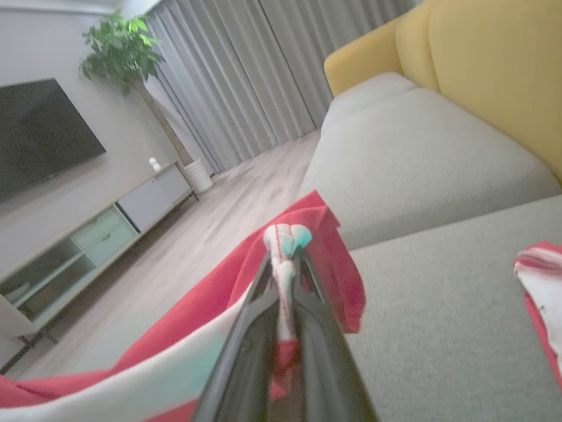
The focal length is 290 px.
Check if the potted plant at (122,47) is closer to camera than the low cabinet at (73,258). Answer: no
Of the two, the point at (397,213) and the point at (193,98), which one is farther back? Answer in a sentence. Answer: Measured from the camera, the farther of the point at (397,213) and the point at (193,98) is the point at (193,98).
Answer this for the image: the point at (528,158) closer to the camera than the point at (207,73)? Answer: yes
